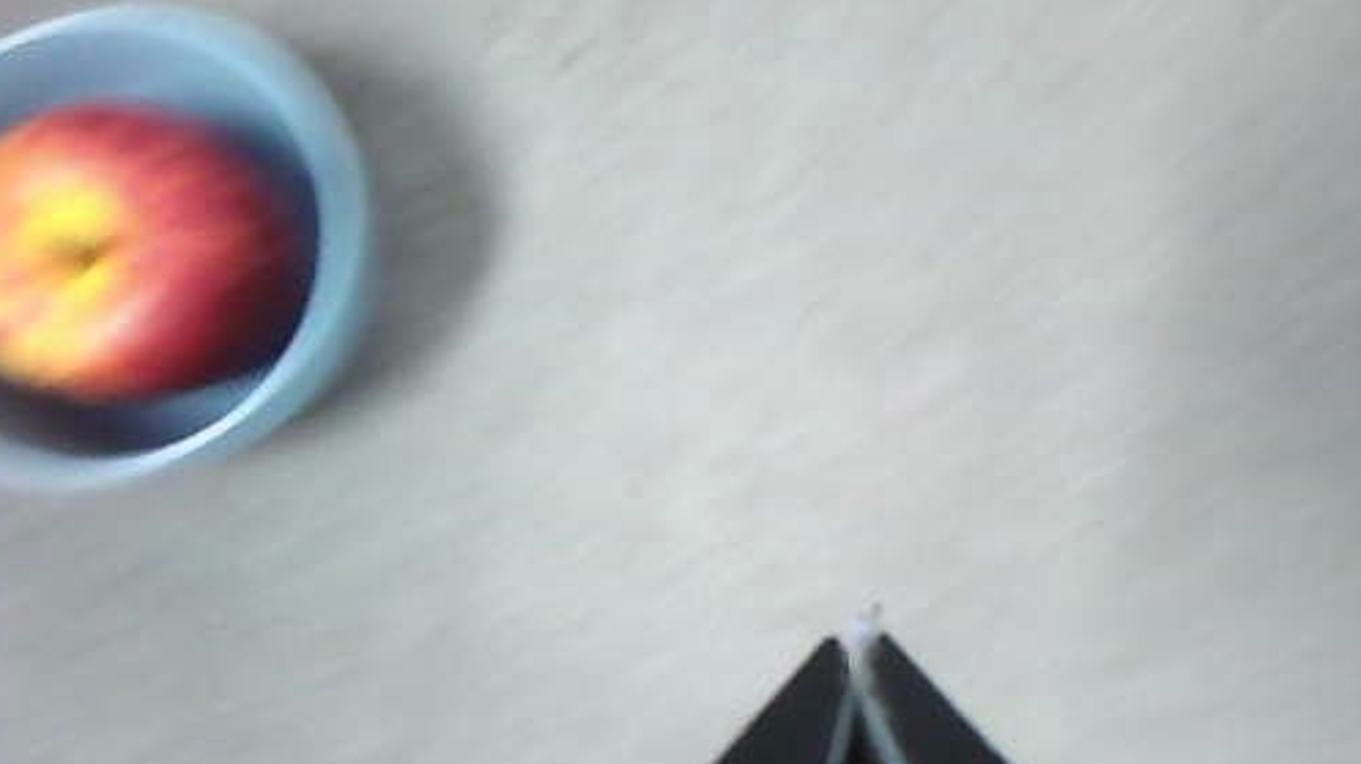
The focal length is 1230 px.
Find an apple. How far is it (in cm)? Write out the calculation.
Pixel: (138, 261)
Edges: (135, 105), (135, 398)
Apparent size = 398 − 105 = 293 px
True size ≈ 7.1 cm
Depth = focal length × true size ÷ apparent size = 1230 × 7.1 ÷ 293 = 29.8 cm
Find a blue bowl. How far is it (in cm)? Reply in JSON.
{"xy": [198, 64], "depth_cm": 32.1}
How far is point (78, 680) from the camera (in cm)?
33.4
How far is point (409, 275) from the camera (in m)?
0.357
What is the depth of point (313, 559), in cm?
34.2
